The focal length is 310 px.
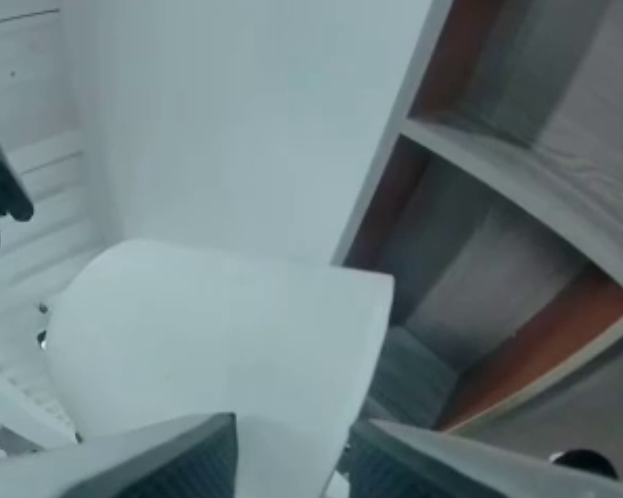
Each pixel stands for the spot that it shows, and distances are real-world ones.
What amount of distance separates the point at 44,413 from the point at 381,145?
10.573ft

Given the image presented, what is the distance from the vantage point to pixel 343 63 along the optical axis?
366mm

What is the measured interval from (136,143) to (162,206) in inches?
8.09

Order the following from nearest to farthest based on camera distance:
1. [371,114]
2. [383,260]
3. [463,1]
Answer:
[463,1]
[371,114]
[383,260]

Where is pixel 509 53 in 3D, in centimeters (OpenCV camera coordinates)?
(19.0, -18.6, 24.9)

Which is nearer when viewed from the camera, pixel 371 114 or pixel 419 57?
pixel 419 57

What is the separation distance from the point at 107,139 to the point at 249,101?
0.83 metres

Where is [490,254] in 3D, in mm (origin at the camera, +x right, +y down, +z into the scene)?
(211, 5, 348)

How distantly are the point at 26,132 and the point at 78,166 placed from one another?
356 mm

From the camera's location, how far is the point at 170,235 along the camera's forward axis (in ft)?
3.06

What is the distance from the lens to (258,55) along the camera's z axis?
441 millimetres

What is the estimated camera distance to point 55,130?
119.8cm

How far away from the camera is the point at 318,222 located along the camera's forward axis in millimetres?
516

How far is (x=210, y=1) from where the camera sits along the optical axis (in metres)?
0.44

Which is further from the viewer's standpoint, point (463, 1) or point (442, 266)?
point (442, 266)

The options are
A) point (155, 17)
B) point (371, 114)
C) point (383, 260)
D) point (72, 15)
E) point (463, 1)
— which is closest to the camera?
point (463, 1)

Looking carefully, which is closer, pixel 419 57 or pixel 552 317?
pixel 419 57

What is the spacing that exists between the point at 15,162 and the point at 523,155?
1.70 metres

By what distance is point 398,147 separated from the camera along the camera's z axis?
240 mm

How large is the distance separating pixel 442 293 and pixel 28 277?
2.17 meters

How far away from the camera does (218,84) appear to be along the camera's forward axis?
0.53m

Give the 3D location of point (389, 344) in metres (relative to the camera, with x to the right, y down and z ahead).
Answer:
(0.124, 0.149, 0.477)

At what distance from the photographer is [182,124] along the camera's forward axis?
25.39 inches
